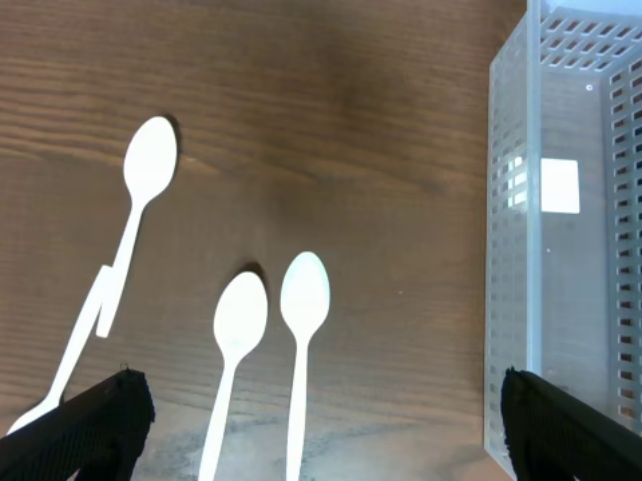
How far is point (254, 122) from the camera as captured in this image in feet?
1.144

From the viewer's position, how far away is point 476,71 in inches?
14.57

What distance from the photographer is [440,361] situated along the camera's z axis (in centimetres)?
33.8

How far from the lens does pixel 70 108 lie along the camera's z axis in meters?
0.338

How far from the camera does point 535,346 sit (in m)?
0.258

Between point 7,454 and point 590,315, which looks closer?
point 7,454

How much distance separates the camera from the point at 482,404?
33.6 cm

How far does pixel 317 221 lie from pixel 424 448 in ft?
0.631

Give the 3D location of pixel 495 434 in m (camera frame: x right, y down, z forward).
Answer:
(0.128, 0.143, 0.316)

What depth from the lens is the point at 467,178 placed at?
14.08 inches

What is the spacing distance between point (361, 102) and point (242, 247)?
0.505ft

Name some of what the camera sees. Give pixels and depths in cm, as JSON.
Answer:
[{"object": "lone spoon", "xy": [149, 152], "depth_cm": 33.0}]

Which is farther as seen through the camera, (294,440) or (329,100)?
(329,100)

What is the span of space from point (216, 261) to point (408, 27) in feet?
0.834

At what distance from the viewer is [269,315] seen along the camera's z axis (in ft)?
1.088

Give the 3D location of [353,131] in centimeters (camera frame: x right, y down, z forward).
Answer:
(2.7, -8.9, 35.4)

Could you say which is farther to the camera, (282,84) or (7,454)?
(282,84)

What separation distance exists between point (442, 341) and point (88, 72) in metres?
0.351
